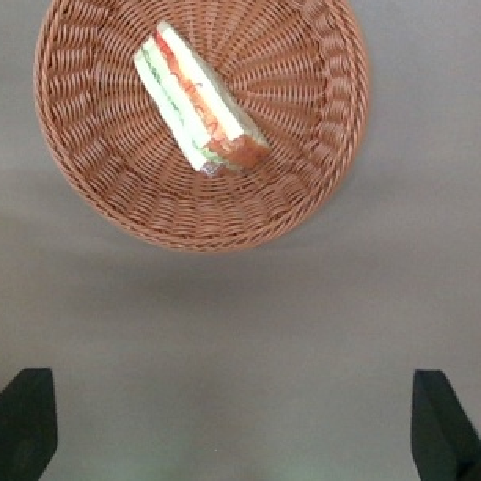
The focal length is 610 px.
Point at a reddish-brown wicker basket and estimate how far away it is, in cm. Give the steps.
Location: (257, 7)
Edge pixels: (35, 81), (367, 81)
Apparent size = 367 - 35 = 332 px
Real size ≈ 28.9 cm
Depth = focal length * real size / apparent size = 610 * 28.9 / 332 = 53.1 cm
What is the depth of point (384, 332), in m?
0.638
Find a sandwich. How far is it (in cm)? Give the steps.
Location: (214, 132)
Edge pixels: (167, 124), (222, 82)
Apparent size = sqrt((222 - 167)^2 + (124 - 82)^2) = 69 px
Real size ≈ 5.7 cm
Depth = focal length * real size / apparent size = 610 * 5.7 / 69 = 50.4 cm
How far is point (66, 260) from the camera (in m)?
0.624
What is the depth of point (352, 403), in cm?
65.8
